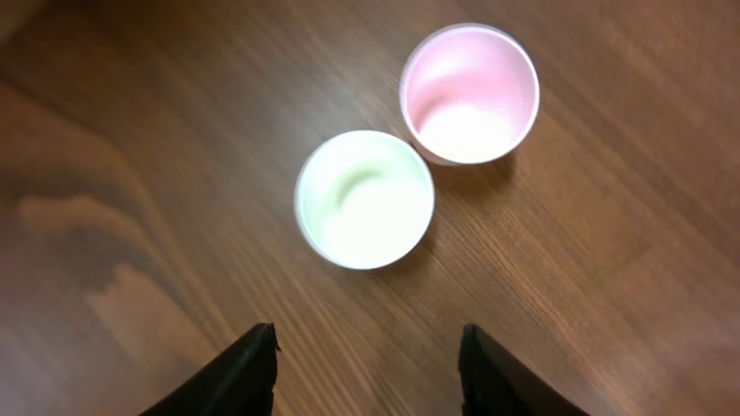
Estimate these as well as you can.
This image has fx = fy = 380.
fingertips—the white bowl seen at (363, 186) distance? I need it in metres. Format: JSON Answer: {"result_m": 0.205}
